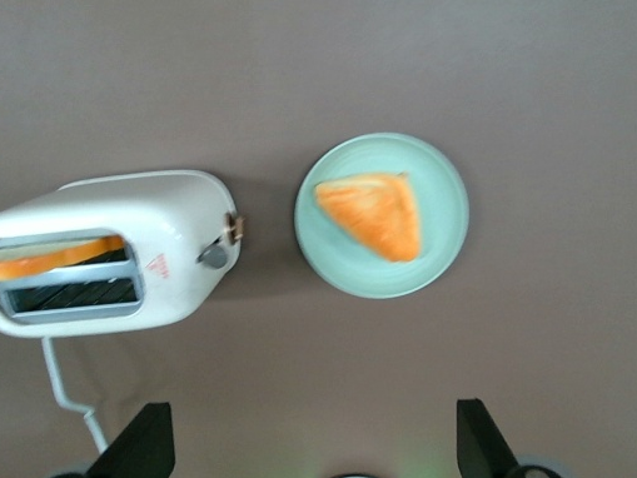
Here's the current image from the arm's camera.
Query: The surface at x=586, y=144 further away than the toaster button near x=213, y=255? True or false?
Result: true
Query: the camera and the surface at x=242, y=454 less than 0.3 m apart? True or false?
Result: false
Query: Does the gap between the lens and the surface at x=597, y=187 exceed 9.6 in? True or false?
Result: true
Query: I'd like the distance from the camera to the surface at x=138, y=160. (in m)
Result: Its depth is about 0.592 m.
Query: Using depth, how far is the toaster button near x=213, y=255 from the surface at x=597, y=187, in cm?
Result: Best guess: 44.7 cm.
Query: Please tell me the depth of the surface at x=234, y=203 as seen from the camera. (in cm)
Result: Roughly 59.7 cm from the viewpoint.
